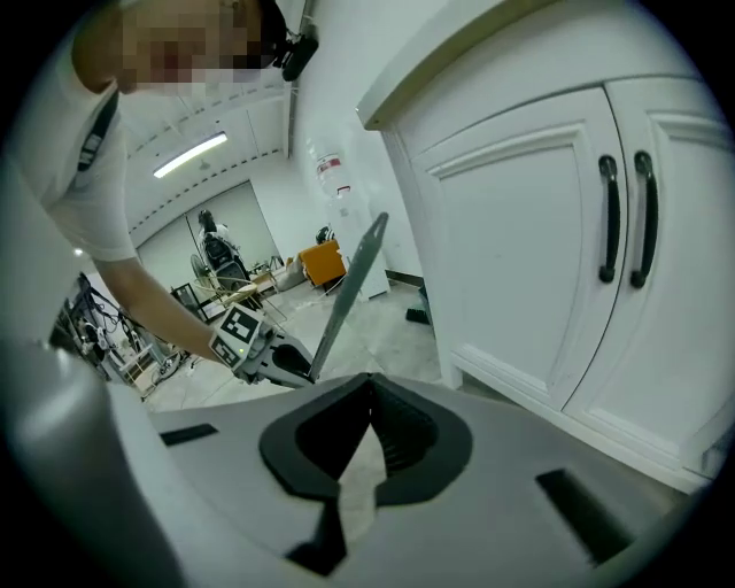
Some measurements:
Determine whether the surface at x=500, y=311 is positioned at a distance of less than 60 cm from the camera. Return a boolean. true
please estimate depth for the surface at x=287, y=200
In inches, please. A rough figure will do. 134 in
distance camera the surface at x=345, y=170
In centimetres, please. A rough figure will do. 117 cm
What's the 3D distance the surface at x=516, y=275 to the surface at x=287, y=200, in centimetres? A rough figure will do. 427 cm
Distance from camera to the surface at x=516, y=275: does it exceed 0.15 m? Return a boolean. true
